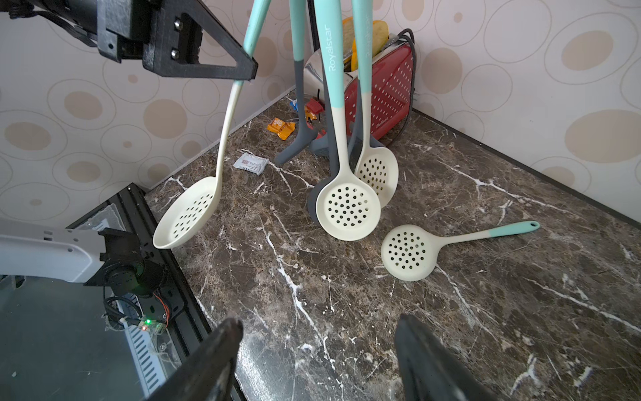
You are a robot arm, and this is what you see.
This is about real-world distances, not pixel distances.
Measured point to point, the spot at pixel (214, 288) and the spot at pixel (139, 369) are 6.7 inches apart.
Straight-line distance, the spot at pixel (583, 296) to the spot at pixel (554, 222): 5.1 inches.
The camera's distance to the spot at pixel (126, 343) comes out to 17.1 inches.
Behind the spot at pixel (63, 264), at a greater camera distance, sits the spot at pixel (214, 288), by 5.5 inches.
